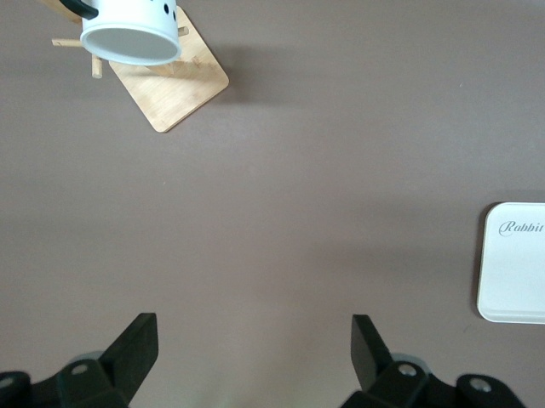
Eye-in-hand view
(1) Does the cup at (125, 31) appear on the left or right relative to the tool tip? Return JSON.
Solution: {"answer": "left"}
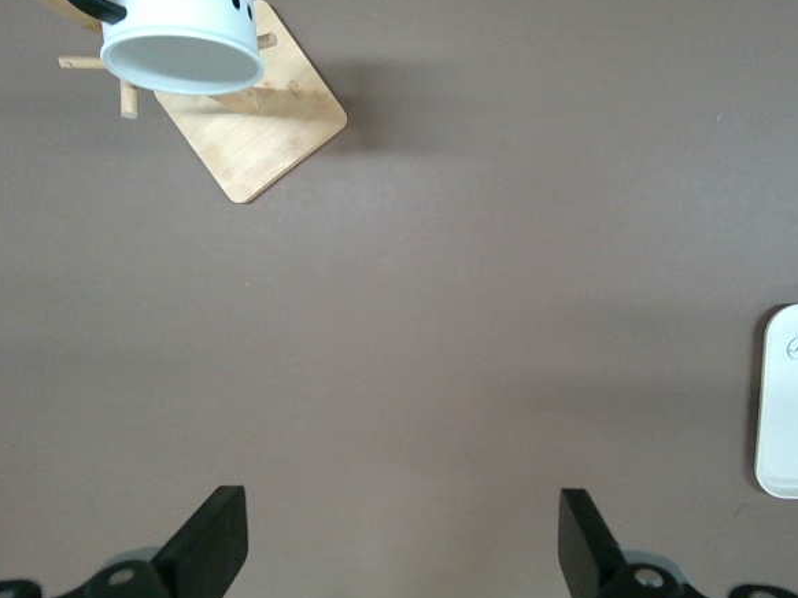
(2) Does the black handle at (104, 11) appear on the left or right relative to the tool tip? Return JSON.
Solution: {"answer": "left"}
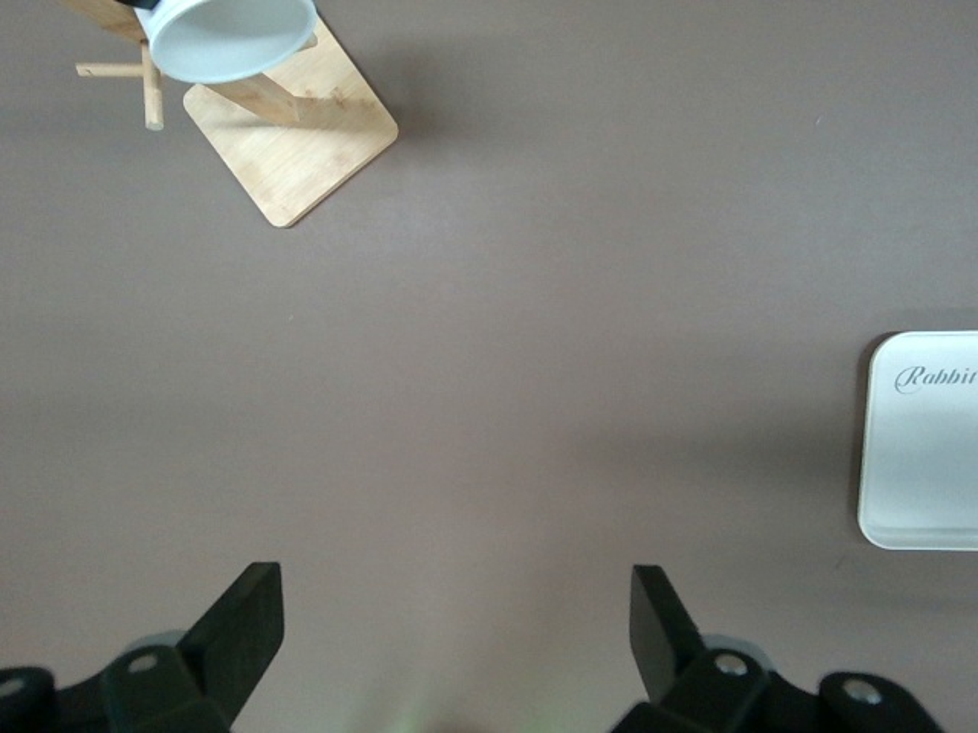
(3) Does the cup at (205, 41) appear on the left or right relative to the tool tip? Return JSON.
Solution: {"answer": "left"}
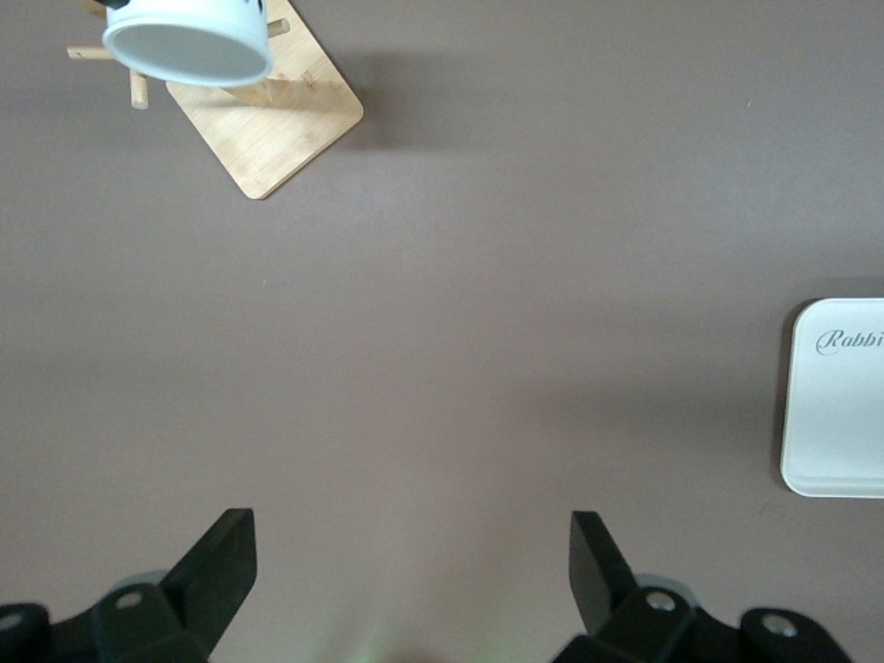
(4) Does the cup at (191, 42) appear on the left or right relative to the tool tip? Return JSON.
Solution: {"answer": "left"}
